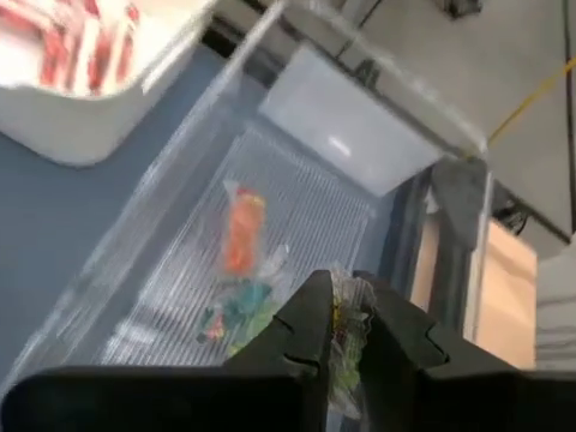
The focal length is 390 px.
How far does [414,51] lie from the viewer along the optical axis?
6.244ft

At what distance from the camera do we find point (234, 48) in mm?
287

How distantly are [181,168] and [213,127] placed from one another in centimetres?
4.0

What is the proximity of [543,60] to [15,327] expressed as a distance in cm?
327.9

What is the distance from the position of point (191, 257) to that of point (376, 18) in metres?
1.944

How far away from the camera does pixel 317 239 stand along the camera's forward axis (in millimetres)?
268

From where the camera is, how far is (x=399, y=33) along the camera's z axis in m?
1.895

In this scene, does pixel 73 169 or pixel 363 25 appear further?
pixel 363 25

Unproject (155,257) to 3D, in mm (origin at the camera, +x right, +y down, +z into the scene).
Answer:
(-74, 23, 223)

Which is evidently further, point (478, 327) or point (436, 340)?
point (478, 327)

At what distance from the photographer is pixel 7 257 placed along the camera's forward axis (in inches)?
7.64

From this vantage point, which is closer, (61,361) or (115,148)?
(61,361)

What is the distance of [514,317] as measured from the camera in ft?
1.140

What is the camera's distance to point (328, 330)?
0.234 feet

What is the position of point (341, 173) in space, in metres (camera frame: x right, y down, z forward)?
(0.041, -0.032, 0.293)

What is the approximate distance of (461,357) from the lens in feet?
0.198

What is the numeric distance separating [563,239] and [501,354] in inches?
82.29
